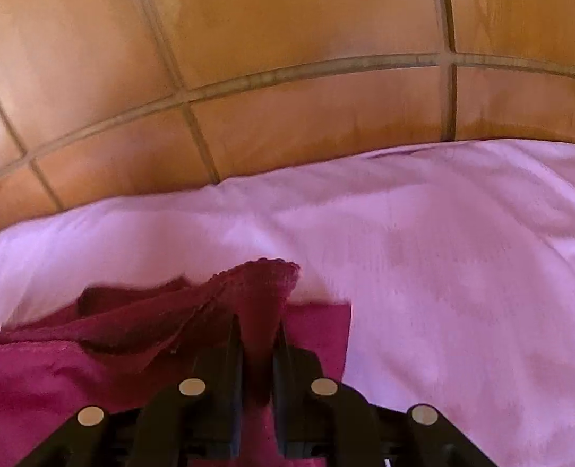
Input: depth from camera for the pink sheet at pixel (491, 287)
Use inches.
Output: 10.4 in
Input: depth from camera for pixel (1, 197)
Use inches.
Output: 22.6 in
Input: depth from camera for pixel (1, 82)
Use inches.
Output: 14.9 in
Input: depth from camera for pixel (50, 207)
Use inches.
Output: 23.4 in
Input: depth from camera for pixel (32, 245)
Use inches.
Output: 19.3 in
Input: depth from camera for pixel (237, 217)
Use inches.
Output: 15.8 in
